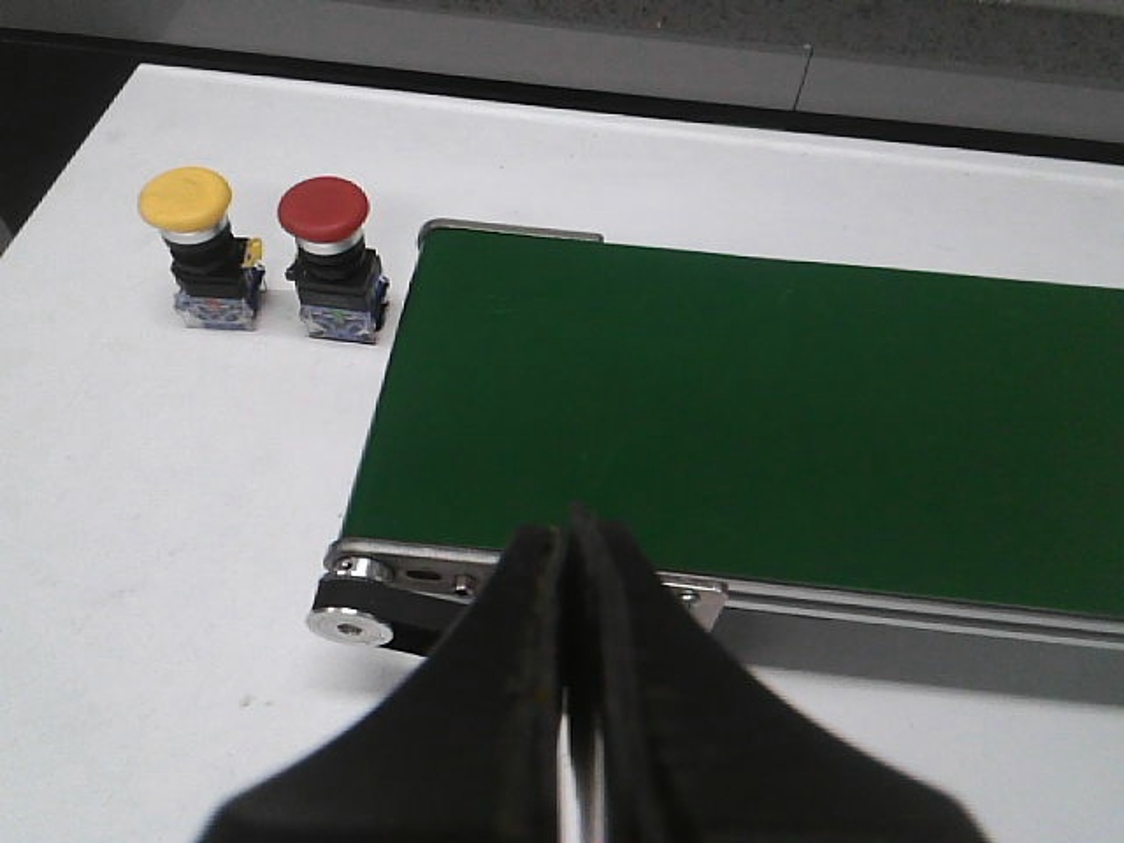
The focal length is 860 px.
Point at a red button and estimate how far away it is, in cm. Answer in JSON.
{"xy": [322, 209], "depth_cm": 36.9}
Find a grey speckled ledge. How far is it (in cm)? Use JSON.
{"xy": [1024, 65], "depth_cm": 48.3}
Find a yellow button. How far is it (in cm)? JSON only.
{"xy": [185, 201], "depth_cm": 37.0}
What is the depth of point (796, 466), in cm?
30.7
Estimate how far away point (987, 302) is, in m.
0.359
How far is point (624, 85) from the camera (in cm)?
53.3
